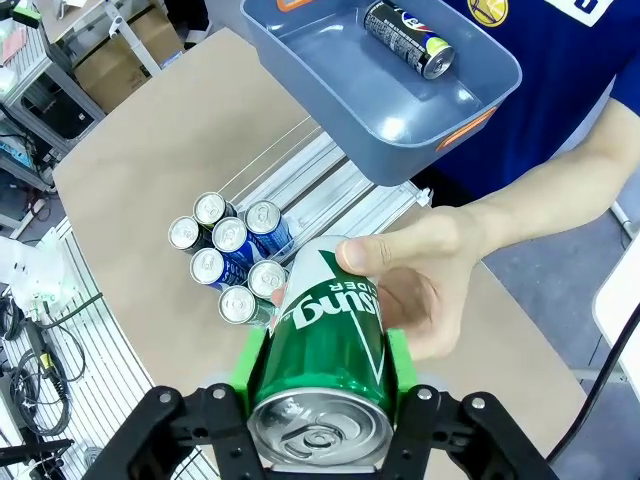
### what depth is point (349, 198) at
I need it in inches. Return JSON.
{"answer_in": 25.1}

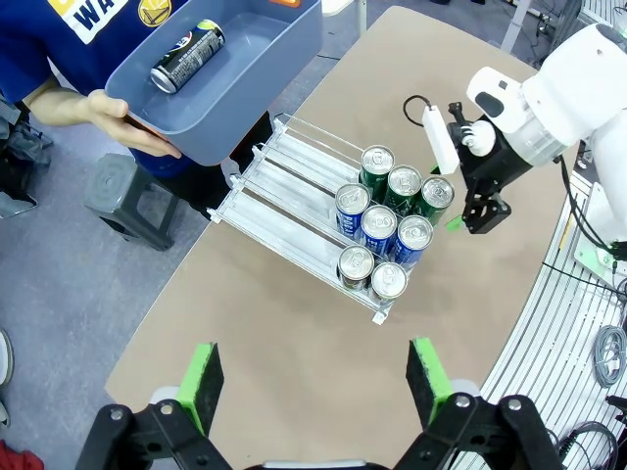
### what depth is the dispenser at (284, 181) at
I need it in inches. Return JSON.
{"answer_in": 26.7}

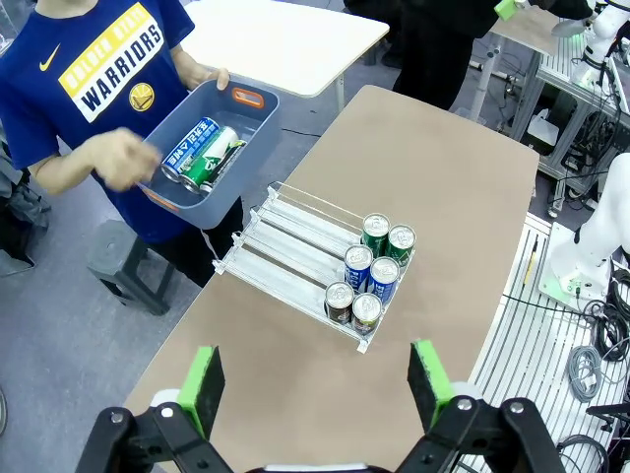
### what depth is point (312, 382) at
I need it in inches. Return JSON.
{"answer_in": 26.0}

